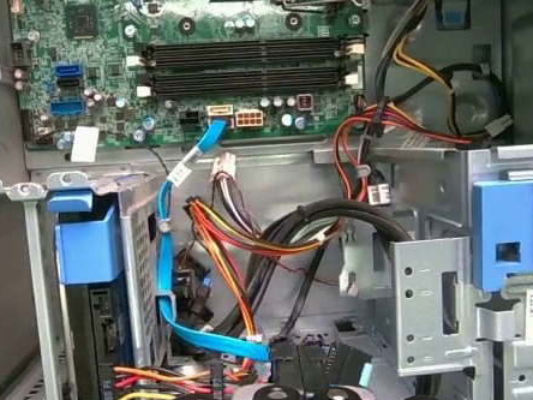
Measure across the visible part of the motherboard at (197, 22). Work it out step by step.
Physical size ~ 25.0 cm
Edge pixels: (12, 22), (364, 22)
Apparent size = 364 - 12 = 352 px
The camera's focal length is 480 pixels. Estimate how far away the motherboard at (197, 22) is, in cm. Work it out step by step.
Distance from the camera = focal length * physical size / apparent size = 480 * 25.0 / 352 = 34.1 cm
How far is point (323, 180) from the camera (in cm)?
36.5
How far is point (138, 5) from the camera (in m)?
0.334
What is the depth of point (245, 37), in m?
0.340
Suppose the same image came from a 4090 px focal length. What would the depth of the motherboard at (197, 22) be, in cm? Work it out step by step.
Distance from the camera = focal length * physical size / apparent size = 4090 * 25.0 / 352 = 290.5 cm
